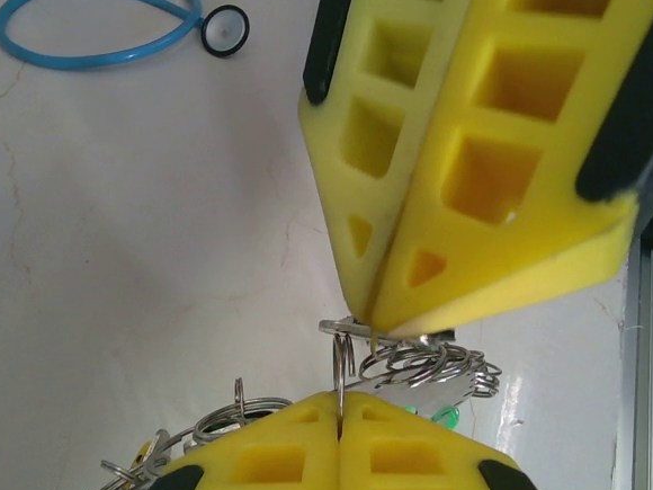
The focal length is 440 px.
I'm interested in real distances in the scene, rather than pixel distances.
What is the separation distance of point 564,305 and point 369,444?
26.1 cm

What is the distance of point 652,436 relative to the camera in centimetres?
24.3

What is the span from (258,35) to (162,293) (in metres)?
0.27

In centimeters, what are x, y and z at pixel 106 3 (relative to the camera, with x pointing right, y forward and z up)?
(-20.4, 41.4, 22.4)

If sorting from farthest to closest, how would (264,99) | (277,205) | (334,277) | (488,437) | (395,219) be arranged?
1. (264,99)
2. (277,205)
3. (334,277)
4. (488,437)
5. (395,219)

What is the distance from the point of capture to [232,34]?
392 millimetres

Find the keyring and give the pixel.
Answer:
(418, 365)

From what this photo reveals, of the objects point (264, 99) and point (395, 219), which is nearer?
point (395, 219)

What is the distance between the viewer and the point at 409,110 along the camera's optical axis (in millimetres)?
60

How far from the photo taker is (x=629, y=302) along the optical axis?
29.3cm

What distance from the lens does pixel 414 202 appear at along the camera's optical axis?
2.36 inches

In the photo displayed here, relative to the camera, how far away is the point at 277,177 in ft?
1.05

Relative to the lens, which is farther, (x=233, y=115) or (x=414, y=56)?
(x=233, y=115)

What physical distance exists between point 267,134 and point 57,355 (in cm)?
20.4

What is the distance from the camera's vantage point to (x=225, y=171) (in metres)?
0.32

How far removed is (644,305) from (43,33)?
1.689 feet

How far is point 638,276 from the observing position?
30.6 cm

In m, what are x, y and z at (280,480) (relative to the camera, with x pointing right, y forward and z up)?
(-0.008, 0.073, -0.039)
